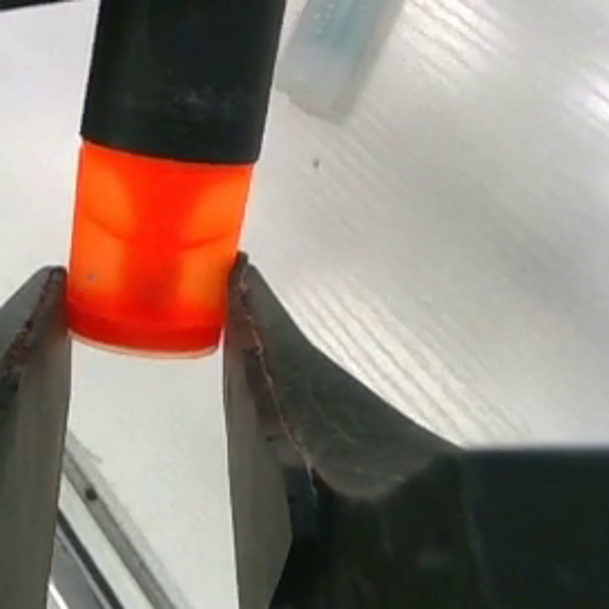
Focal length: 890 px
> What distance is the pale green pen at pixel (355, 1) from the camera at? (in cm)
28
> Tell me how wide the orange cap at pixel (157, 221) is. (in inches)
1
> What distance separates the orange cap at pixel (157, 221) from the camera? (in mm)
132
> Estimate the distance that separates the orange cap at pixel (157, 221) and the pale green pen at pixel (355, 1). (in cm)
17
